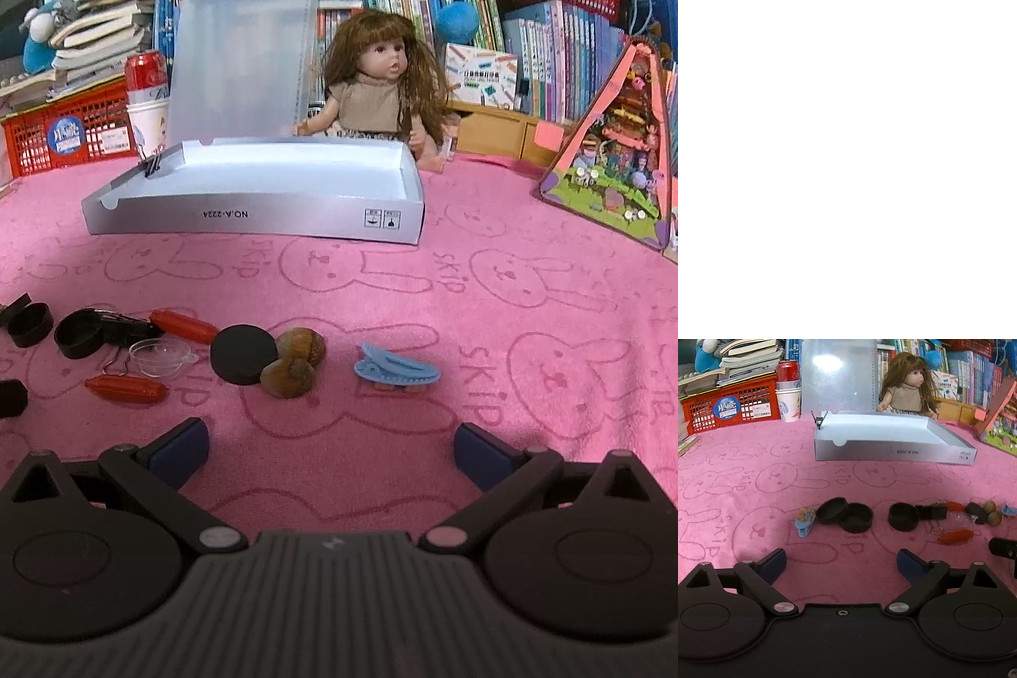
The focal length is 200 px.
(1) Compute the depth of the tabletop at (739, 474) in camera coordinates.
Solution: 10.3 in
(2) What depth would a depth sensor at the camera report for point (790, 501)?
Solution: 8.5 in
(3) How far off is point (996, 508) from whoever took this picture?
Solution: 8.8 in
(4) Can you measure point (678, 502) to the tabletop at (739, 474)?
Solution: 4.3 in
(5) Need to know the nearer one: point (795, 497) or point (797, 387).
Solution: Point (795, 497)
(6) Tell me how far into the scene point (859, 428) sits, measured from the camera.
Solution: 16.5 in
